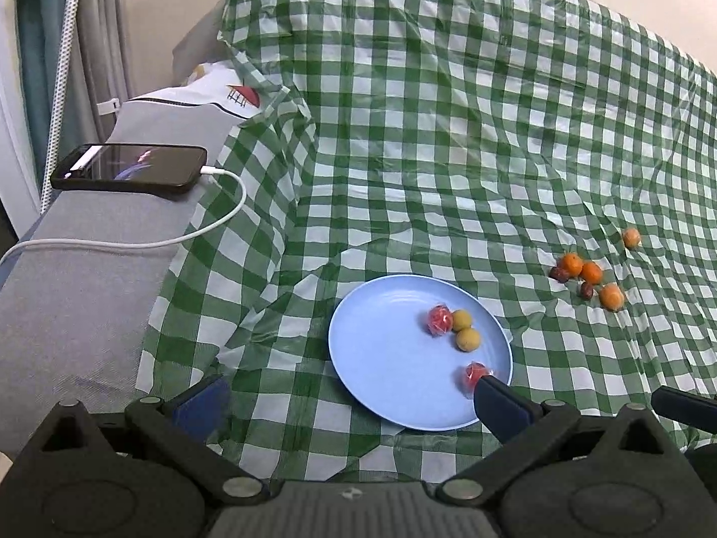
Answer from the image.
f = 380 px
### If a spotlight crossed the photo starting at the left edge, would it light the phone before or after lighting the centre?
before

### Is the strip of image to the left of the phone narrower than the strip to its right?
yes

